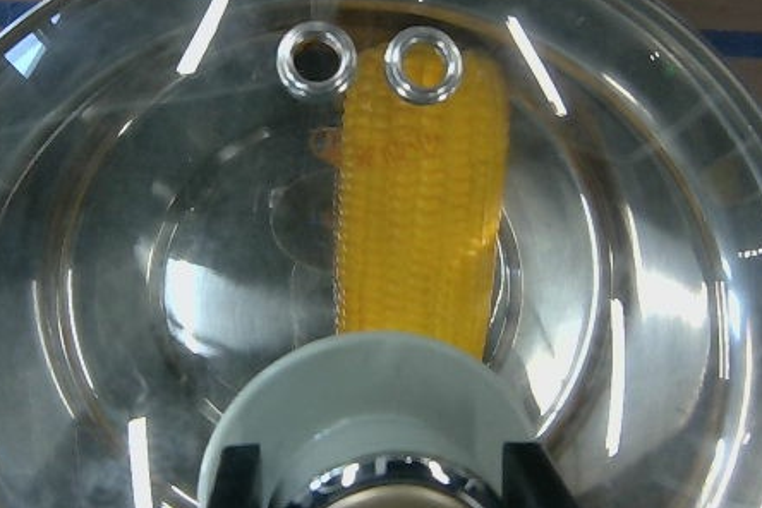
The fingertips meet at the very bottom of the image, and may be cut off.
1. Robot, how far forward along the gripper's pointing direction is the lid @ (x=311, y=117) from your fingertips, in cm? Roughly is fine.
12 cm from the fingertips.
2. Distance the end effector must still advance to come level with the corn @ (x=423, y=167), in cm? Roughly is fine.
Around 7 cm to go.
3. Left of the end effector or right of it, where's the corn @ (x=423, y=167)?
Right, judging by the image.
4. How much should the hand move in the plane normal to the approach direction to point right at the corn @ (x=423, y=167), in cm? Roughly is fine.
Go 2 cm to the right and 6 cm up.
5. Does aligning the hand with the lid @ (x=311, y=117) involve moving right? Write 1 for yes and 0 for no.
0
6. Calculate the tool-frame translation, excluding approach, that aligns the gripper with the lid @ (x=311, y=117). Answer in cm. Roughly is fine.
The alignment correction needed for the lid @ (x=311, y=117) in the gripper's frame is 2 cm to the left and 7 cm up.
